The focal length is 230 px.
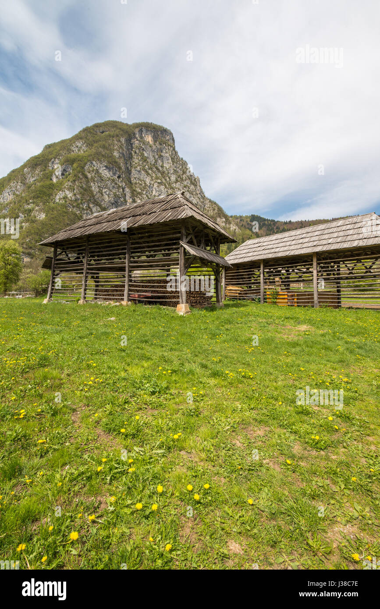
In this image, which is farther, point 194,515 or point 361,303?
point 361,303

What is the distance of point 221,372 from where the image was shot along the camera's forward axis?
16.1 ft

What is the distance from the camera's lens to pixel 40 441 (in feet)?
9.34

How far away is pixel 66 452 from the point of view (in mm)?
2721

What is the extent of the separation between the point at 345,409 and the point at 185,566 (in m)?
3.41

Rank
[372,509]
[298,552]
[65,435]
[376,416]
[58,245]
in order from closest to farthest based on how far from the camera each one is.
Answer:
[298,552], [372,509], [65,435], [376,416], [58,245]

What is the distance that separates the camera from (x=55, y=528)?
1.92 metres

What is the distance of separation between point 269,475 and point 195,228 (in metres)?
12.2

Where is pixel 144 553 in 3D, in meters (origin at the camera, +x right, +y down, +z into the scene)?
(-0.35, 1.91, 1.77)

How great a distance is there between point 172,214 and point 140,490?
1085 cm

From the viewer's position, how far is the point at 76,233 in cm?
1535

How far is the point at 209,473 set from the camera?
255 centimetres

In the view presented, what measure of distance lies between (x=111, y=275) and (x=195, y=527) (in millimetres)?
15183

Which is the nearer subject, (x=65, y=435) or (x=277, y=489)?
(x=277, y=489)

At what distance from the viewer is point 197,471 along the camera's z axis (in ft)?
8.39

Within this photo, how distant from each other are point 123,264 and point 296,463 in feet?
43.2

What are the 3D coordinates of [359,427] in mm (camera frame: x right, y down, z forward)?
(2528, 1832, 3439)

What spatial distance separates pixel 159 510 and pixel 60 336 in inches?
220

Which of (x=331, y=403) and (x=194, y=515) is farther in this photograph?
(x=331, y=403)

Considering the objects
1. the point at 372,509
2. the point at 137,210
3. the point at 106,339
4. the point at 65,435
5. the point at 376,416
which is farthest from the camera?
the point at 137,210

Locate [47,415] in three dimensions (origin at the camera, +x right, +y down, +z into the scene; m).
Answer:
(-2.05, 1.60, 3.33)

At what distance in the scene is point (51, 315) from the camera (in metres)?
9.88

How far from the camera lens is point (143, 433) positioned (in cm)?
312
